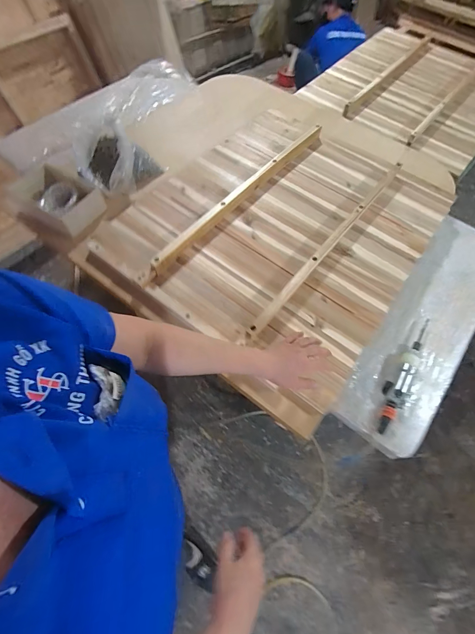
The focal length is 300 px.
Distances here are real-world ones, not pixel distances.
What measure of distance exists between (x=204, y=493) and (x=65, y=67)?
191.0cm

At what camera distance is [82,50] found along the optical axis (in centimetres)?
125.5

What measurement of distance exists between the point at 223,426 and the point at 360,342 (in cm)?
83.5

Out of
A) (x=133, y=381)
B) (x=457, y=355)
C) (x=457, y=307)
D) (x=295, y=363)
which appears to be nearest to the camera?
(x=133, y=381)

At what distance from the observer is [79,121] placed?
103.7cm

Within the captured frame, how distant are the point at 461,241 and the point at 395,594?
4.179 ft

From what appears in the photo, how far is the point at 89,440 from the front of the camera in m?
0.23

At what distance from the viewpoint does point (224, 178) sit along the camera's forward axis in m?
0.87

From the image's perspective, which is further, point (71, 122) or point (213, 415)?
point (213, 415)

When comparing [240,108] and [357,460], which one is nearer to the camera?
[240,108]

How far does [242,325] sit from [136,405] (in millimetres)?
401

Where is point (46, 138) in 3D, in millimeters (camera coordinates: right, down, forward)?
(-639, -598, 993)

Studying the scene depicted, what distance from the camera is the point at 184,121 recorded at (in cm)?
106.3

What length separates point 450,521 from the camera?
120.4 centimetres

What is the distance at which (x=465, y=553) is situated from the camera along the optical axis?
1172 millimetres

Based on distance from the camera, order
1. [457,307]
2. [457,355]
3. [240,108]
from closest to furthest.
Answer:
[457,355], [457,307], [240,108]

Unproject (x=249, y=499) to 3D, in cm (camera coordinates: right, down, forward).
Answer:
(4.7, 74.3, 120.5)

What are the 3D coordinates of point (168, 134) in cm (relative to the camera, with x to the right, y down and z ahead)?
(-24.8, -64.9, 105.8)

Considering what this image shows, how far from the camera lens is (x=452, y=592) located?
1.12 metres

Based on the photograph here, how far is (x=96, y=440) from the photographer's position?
232 millimetres

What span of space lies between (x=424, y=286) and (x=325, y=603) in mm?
1176

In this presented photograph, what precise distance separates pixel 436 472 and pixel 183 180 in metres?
1.55

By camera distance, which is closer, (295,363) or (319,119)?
(295,363)
